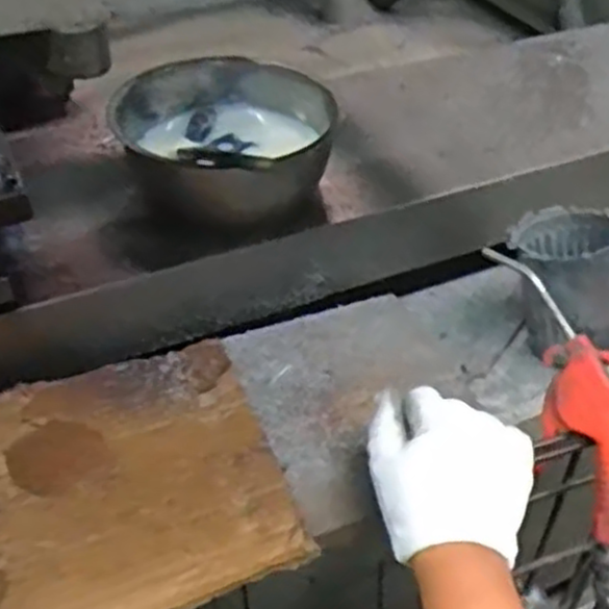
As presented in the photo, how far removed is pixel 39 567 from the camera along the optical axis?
1.592 feet

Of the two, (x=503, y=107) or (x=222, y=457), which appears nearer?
(x=222, y=457)

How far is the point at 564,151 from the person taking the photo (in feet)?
2.564

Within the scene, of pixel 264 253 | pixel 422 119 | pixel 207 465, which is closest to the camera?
pixel 207 465

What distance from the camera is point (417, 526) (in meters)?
0.462

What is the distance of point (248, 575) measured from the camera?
1.572 ft

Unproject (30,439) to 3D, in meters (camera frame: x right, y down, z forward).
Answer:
(-0.188, 0.093, 0.561)

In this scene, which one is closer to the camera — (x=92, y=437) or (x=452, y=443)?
(x=452, y=443)

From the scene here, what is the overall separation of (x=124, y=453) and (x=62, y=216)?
227 mm

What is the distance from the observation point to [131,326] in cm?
64.8

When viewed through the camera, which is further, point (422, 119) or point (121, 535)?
point (422, 119)

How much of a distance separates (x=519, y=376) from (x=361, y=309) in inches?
6.27

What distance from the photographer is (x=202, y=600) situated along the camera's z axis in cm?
47.0

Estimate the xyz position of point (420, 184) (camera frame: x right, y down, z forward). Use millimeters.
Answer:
(106, -110, 731)

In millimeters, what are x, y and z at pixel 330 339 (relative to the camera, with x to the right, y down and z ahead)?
(21, 29, 653)

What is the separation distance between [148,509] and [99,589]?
0.059 meters

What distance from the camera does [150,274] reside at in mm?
622

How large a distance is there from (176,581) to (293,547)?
0.235ft

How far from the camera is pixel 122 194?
0.702 metres

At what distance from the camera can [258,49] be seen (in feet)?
3.913

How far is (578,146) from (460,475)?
0.446 metres

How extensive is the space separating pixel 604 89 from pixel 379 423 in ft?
1.874

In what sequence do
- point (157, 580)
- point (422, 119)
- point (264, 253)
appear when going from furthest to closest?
point (422, 119) > point (264, 253) > point (157, 580)
